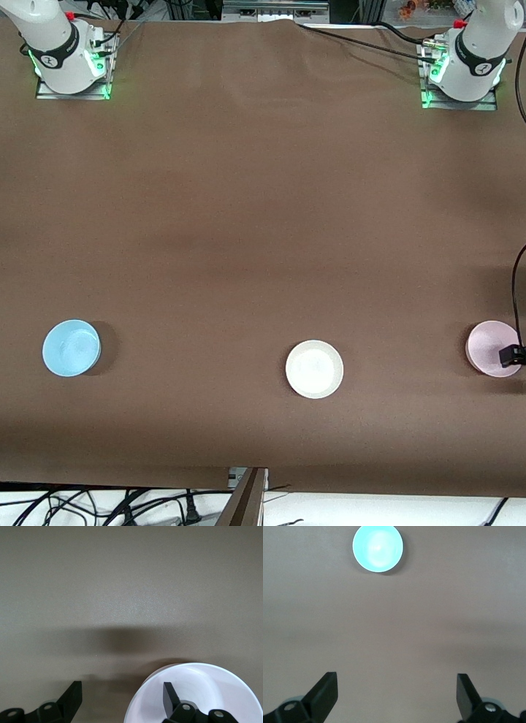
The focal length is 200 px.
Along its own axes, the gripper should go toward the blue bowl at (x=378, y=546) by 0.07 m left and 0.16 m up.
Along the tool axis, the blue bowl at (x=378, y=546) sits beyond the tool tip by 0.38 m.
